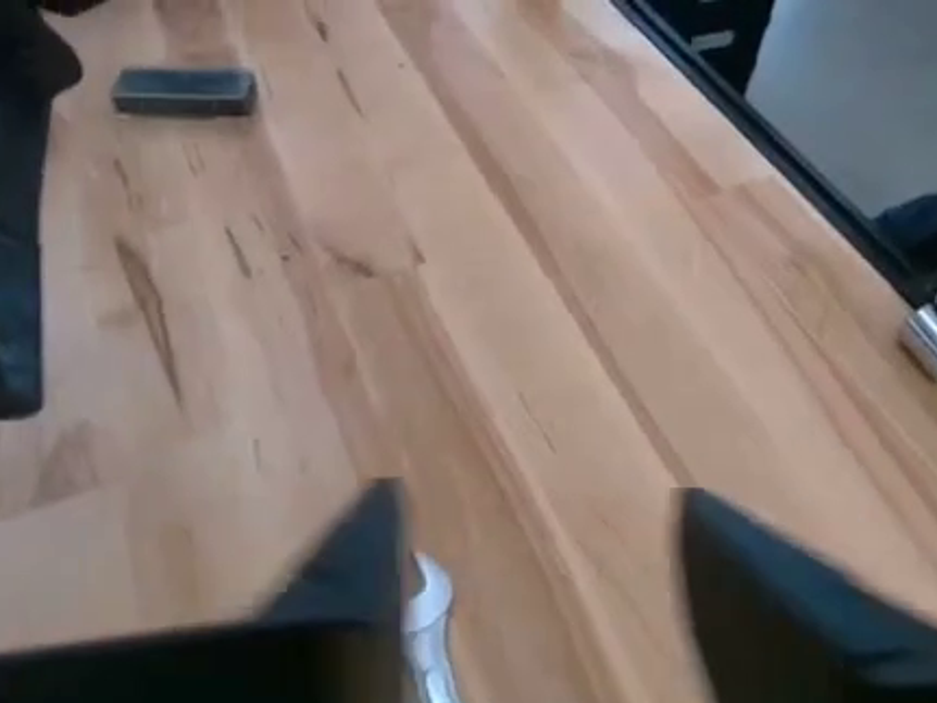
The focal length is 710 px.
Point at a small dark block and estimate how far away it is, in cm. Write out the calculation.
Pixel: (183, 88)
Opposite edges: (111, 92), (257, 92)
Size in the image = 257 - 111 = 146 px
True size ≈ 7.0 cm
Distance from the camera = focal length * true size / size in the image = 710 * 7.0 / 146 = 34.0 cm
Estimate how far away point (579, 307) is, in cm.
29.2
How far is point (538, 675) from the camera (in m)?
0.21
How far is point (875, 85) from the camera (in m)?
1.80
